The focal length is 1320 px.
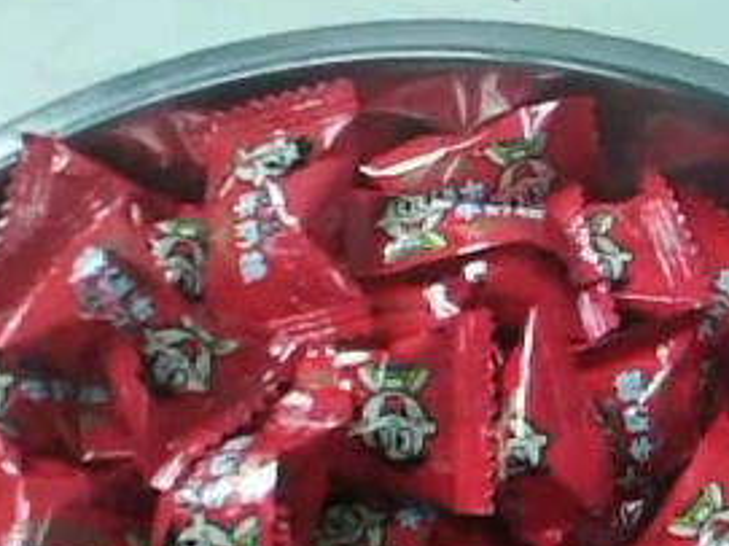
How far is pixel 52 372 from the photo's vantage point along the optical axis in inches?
7.83

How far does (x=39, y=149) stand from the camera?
0.717 feet

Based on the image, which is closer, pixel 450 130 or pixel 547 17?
pixel 450 130

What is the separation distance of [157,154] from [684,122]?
0.290 ft

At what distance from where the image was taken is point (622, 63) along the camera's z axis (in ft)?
0.72

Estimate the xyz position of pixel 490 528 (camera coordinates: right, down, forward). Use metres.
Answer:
(0.019, 0.039, 0.200)

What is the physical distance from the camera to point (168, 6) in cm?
28.8

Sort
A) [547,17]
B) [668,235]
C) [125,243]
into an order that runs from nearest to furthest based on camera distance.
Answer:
1. [125,243]
2. [668,235]
3. [547,17]

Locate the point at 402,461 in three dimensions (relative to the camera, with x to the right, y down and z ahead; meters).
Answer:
(0.006, 0.028, 0.193)

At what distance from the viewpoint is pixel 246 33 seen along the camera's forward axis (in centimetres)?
28.3

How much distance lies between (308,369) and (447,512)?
0.03 meters

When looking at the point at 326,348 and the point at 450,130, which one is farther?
the point at 450,130

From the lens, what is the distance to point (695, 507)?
0.637 feet

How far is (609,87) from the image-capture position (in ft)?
0.72

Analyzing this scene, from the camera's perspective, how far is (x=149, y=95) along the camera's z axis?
22.5cm

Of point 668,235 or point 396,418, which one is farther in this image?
point 668,235

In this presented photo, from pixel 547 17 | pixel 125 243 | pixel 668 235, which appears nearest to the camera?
pixel 125 243

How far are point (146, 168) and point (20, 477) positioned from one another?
0.201 feet

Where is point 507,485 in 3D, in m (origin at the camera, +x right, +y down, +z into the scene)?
(0.021, 0.031, 0.192)

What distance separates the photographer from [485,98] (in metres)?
0.23

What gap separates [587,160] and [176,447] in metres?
0.08

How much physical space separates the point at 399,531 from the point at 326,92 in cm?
7.0

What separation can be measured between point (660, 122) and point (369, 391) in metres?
0.07
